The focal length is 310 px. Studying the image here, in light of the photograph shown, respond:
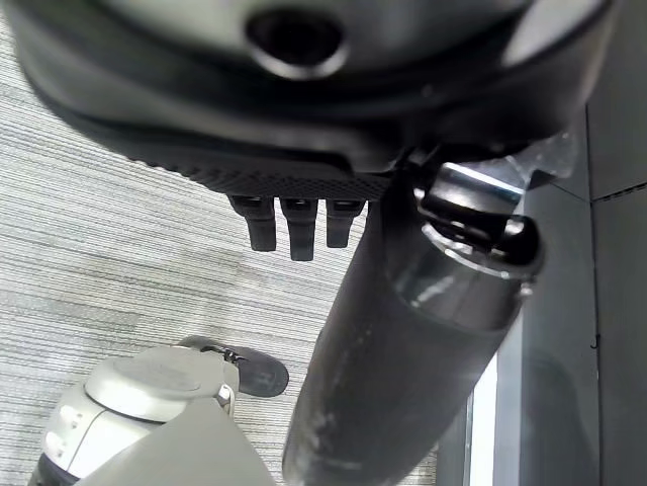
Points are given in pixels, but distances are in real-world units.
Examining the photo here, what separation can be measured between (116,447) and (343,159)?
20.6cm

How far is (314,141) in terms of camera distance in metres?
0.06

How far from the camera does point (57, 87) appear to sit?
5.1 cm

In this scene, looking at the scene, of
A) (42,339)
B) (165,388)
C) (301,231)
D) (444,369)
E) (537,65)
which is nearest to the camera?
(537,65)

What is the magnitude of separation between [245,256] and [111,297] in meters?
0.22

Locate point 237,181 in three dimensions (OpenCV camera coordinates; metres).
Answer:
(-0.025, -0.018, 0.076)

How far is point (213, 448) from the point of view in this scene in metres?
0.17

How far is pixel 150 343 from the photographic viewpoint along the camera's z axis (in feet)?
1.71

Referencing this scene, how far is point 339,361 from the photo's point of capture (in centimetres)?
8.6

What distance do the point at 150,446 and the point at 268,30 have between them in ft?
0.58

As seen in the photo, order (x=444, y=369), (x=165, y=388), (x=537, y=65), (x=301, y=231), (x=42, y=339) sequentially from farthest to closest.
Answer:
(x=42, y=339) → (x=165, y=388) → (x=301, y=231) → (x=444, y=369) → (x=537, y=65)

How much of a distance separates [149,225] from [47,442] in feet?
1.43

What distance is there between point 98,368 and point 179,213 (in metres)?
0.41

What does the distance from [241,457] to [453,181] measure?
0.18 m

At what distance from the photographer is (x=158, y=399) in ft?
0.64

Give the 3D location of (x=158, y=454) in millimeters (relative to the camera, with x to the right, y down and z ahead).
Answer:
(-84, 92, 143)

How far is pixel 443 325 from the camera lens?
0.214 ft

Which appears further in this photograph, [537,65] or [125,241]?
[125,241]

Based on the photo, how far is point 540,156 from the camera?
6.4 cm

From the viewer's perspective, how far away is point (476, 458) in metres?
0.53

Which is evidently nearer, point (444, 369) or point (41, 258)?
point (444, 369)

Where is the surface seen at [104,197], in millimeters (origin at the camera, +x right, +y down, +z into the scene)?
(-399, -97, 524)

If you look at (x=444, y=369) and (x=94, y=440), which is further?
(x=94, y=440)
